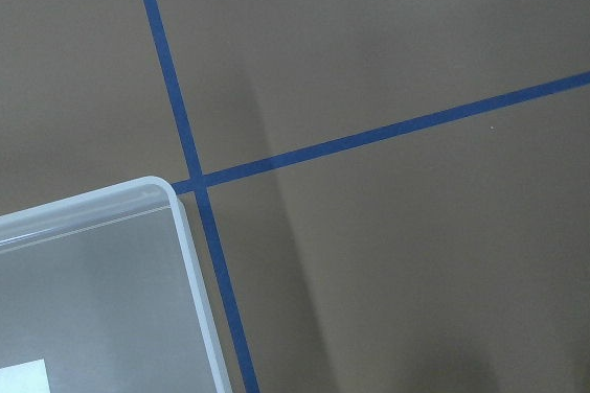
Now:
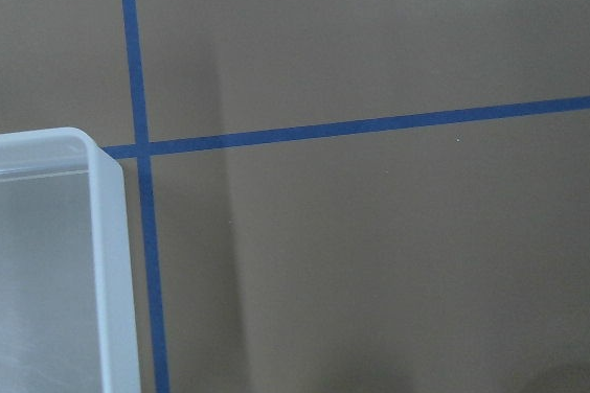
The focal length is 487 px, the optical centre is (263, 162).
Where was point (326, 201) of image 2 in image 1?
[378, 203]
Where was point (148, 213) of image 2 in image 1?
[214, 242]
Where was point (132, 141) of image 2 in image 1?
[187, 176]
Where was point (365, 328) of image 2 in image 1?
[435, 317]
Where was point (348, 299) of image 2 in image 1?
[415, 292]
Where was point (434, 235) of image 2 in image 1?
[484, 219]
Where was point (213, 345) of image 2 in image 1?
[296, 356]
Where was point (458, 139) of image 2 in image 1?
[491, 125]
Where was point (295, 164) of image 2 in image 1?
[343, 174]
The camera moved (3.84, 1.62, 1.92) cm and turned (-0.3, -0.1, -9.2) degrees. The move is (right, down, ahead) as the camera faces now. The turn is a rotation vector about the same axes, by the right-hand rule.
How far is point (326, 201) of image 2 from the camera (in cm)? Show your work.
In image 1: (378, 203)
Lens distortion: small
With the camera's turn undone = (378, 203) rotated by (0.3, 0.1, 9.2) degrees = (371, 218)
Shift in x = 371 - 326 = 45 px
Pixels from centre = 371 - 263 = 108 px
Depth = (focal length * move right - pixels from centre * move ahead) / shift = (487 * 3.84 - 108 * 1.92) / 45 = (1870.08 - 207.36) / 45 = 1662.72 / 45 = 36.9 cm
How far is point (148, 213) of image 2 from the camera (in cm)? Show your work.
In image 1: (214, 242)
Lens distortion: small
With the camera's turn undone = (214, 242) rotated by (0.3, 0.1, 9.2) degrees = (203, 231)
Shift in x = 203 - 148 = 55 px
Pixels from centre = 203 - 263 = -60 px
Depth = (focal length * move right - pixels from centre * move ahead) / shift = (487 * 3.84 - (-60) * 1.92) / 55 = (1870.08 - (-115.2)) / 55 = 1985.28 / 55 = 36.1 cm
